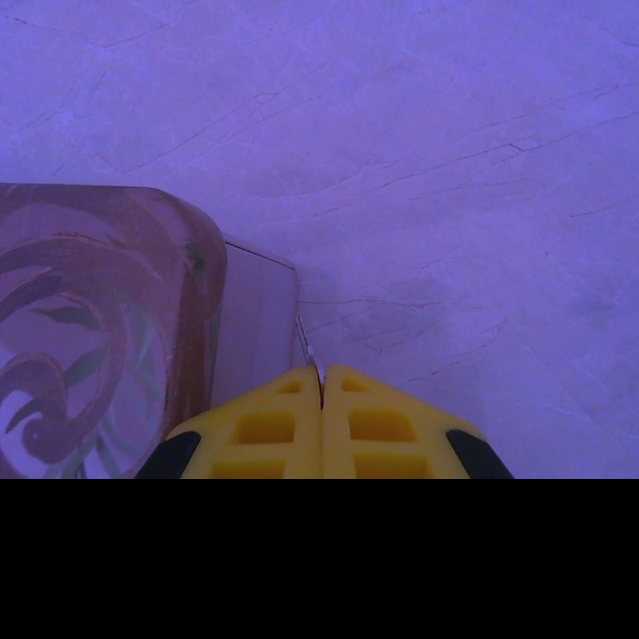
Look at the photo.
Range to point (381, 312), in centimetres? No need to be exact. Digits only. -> 15
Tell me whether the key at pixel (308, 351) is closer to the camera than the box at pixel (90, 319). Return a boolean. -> False
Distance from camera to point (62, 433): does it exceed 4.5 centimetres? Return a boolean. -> True
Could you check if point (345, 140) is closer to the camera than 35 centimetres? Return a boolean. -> True
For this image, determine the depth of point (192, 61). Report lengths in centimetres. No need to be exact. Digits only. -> 18
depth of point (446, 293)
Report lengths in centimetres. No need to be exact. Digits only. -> 14
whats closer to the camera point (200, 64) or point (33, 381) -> point (33, 381)
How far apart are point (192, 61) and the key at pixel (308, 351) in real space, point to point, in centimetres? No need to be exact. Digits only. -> 14
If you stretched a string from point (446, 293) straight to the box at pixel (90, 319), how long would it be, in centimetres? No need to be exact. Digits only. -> 11
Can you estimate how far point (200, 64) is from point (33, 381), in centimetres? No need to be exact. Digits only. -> 15
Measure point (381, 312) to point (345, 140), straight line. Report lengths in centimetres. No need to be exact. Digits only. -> 7
